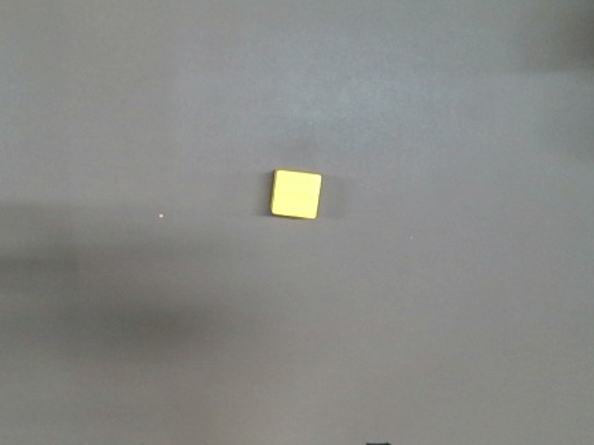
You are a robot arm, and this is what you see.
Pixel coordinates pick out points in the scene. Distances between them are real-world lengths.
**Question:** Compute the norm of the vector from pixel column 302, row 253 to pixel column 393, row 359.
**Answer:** ~17.9 cm

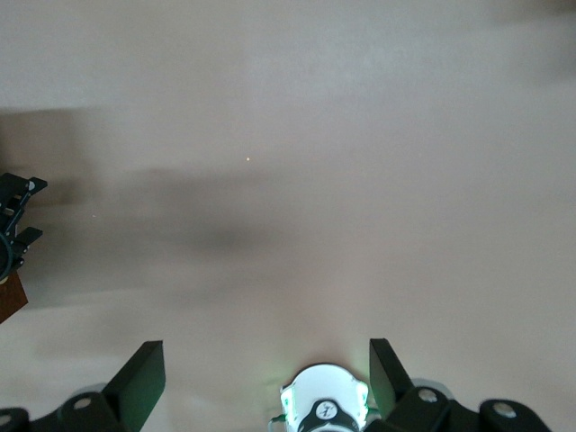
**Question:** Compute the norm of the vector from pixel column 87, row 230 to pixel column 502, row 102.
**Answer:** ~78.2 cm

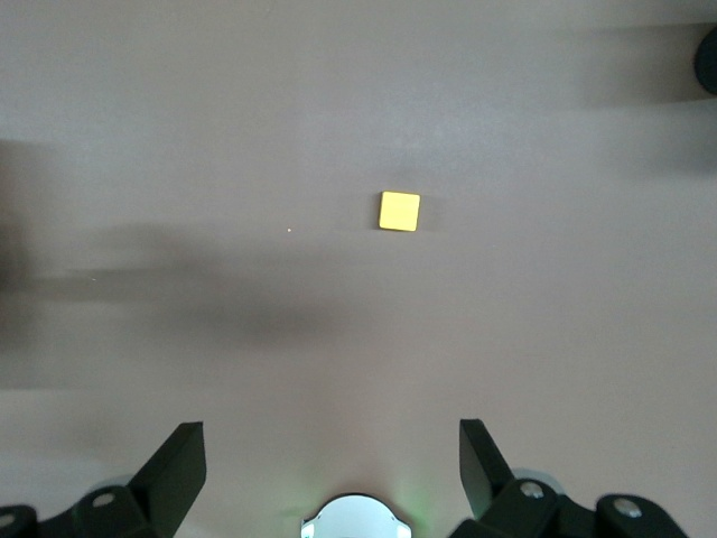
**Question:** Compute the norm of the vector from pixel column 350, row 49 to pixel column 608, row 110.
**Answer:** ~36.6 cm

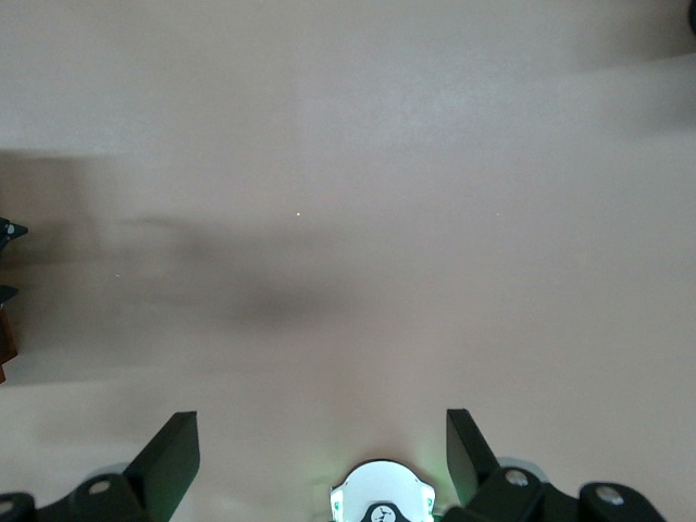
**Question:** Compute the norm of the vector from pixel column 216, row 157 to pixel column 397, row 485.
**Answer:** ~61.2 cm

